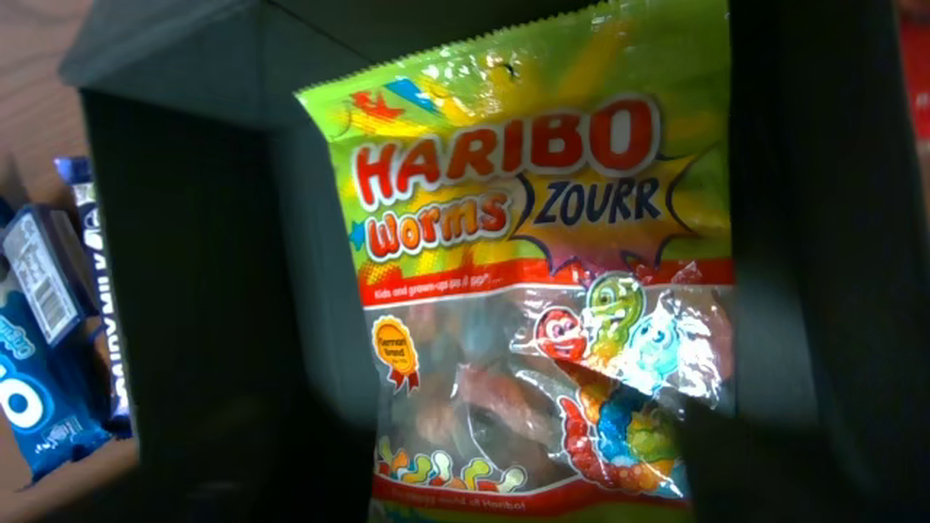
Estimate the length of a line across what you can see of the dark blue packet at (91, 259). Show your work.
Real size ≈ 14.4 cm
Opposite edges: (72, 157), (126, 436)
Size in pixels = √((126 − 72)² + (436 − 157)²) = 284 px
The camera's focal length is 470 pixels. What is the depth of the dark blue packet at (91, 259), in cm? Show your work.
Depth = focal length × real size ÷ size in pixels = 470 × 14.4 ÷ 284 = 23.8 cm
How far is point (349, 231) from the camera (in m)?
0.191
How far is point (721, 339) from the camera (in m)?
0.137
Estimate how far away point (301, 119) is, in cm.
19.8
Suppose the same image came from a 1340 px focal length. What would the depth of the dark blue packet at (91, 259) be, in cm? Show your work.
Depth = focal length × real size ÷ size in pixels = 1340 × 14.4 ÷ 284 = 67.9 cm
